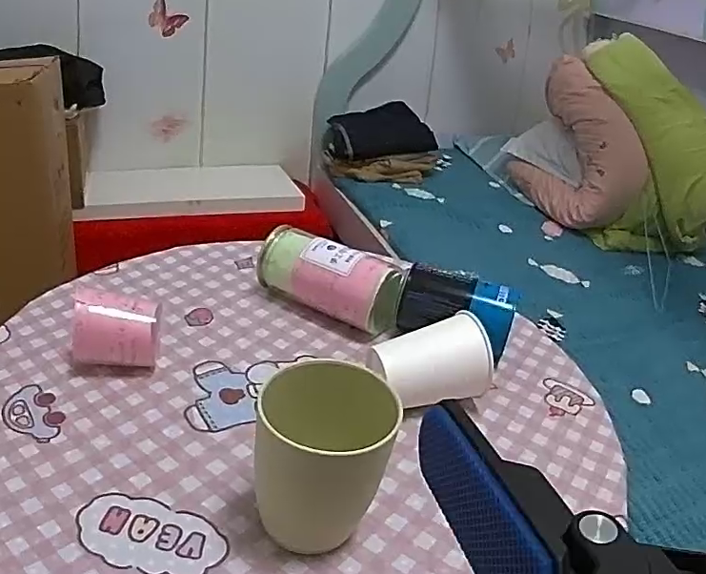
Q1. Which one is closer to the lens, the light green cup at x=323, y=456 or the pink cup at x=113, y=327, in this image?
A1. light green cup

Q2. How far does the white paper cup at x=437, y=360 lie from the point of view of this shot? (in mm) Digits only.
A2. 450

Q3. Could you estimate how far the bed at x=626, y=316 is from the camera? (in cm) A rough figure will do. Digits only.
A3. 124

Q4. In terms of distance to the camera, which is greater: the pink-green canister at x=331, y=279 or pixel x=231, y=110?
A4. pixel x=231, y=110

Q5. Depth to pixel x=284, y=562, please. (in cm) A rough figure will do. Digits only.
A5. 33

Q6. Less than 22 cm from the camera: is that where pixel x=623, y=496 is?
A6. no

